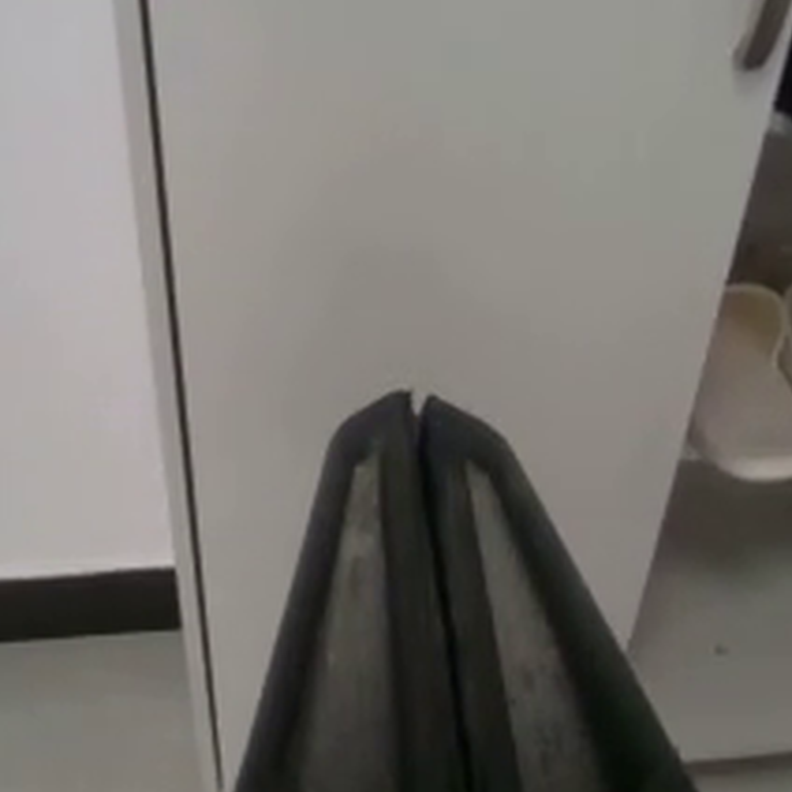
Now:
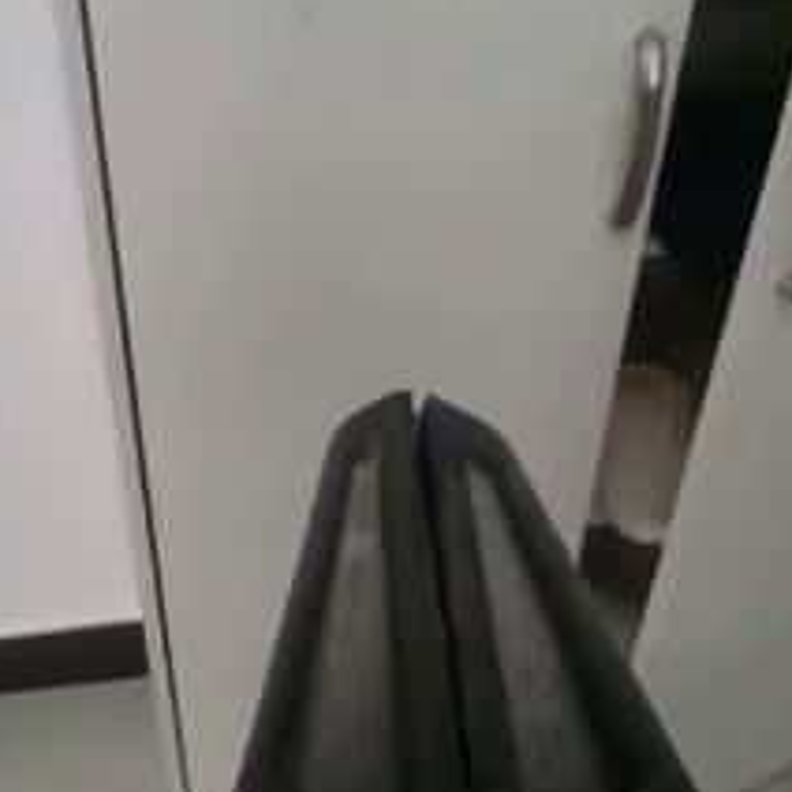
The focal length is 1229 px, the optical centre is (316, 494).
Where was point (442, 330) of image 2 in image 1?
[536, 195]
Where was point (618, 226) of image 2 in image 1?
[748, 66]
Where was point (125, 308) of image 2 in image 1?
[164, 138]
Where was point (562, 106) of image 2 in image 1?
out of view
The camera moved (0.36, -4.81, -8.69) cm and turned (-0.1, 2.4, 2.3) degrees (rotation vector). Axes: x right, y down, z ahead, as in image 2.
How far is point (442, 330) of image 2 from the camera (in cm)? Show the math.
Same point in image 1: (536, 195)
Lens distortion: small
Corrected for the turn = (536, 195) rotated by (0.1, -2.4, -2.3) degrees = (471, 187)
Shift in y = 187 - 330 = -143 px
Pixels from centre = 187 - 494 = -307 px
Depth = (focal length * move down - pixels from centre * move ahead) / shift = (1229 * (-4.81) - (-307) * (-8.69)) / (-143) = (-5911.49 - 2667.83) / (-143) = -8579.32 / (-143) = 60.0 cm
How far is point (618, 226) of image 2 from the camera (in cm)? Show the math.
Same point in image 1: (748, 66)
Lens distortion: small
Corrected for the turn = (748, 66) rotated by (0.1, -2.4, -2.3) degrees = (674, 54)
Shift in y = 54 - 226 = -172 px
Pixels from centre = 54 - 494 = -440 px
Depth = (focal length * move down - pixels from centre * move ahead) / shift = (1229 * (-4.81) - (-440) * (-8.69)) / (-172) = (-5911.49 - 3823.6) / (-172) = -9735.09 / (-172) = 56.6 cm
